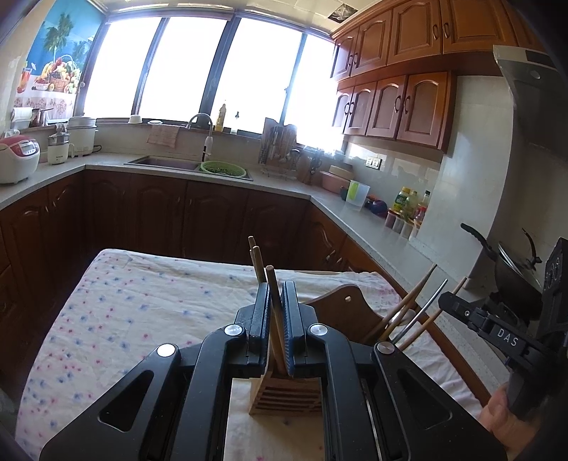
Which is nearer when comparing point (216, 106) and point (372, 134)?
point (372, 134)

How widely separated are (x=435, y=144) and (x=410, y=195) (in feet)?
1.395

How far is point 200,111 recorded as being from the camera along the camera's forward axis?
61.24 inches

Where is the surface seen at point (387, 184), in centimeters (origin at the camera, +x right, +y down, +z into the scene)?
(79.3, -33.6, 135.8)

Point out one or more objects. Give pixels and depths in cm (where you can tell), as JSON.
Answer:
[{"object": "dark wooden holder", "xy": [350, 312], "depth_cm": 21.1}, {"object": "wok", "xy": [511, 262]}, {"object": "slatted wooden holder", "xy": [288, 397], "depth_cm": 18.1}, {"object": "sink", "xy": [167, 164]}, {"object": "wooden chopstick", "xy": [274, 294]}, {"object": "floral cloth", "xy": [142, 305], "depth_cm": 32.0}]

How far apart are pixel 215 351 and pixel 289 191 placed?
1.224 meters

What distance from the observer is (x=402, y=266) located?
616 mm

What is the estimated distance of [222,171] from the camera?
132.6 cm

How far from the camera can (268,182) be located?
1325mm

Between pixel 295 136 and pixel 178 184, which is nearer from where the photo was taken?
pixel 178 184

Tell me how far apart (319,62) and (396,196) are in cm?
143.8

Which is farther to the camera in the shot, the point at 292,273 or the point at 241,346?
the point at 292,273

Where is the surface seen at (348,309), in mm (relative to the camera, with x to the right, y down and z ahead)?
(79, 81, 211)

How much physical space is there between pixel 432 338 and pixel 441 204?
589 millimetres

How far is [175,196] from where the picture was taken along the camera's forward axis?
112.5 centimetres

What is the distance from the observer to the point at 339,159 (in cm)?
183.8

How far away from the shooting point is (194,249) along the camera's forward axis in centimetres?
128.2

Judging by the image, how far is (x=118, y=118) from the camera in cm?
136.5
